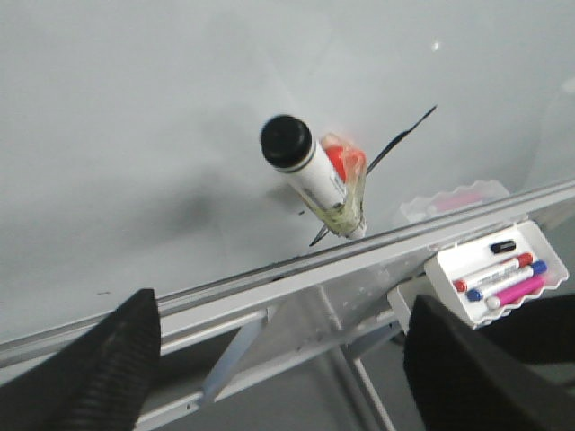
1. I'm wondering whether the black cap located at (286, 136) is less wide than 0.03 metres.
yes
